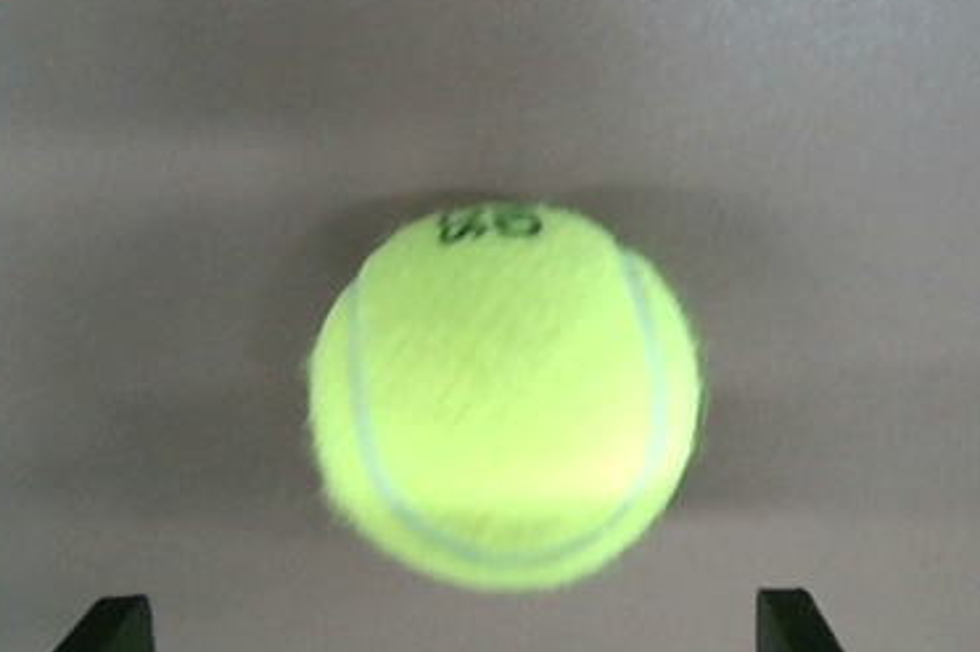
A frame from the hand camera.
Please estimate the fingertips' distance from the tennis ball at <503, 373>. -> Around 0.040 meters.
